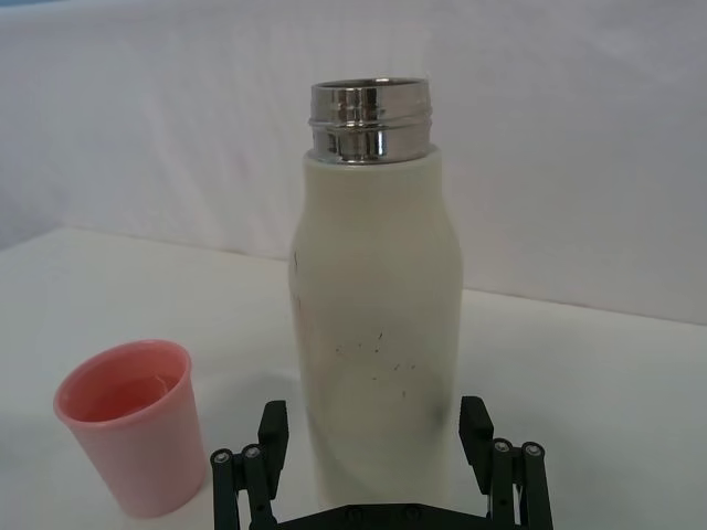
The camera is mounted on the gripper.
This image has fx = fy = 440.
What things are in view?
A bottle, a pink cup and a black gripper on a white surface are in view.
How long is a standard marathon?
About 42.2 kilometres
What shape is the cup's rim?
The cup's rim is round.
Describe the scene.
An off-white bottle with an open metal neck stands upright on a white surface, with a pink cup to its left. The black jaws of a gripper reach in from the bottom, one on each side of the bottle. A plain, pale backdrop fills the background.
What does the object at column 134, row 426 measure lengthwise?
102 mm end to end.
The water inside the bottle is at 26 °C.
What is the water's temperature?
26 °C
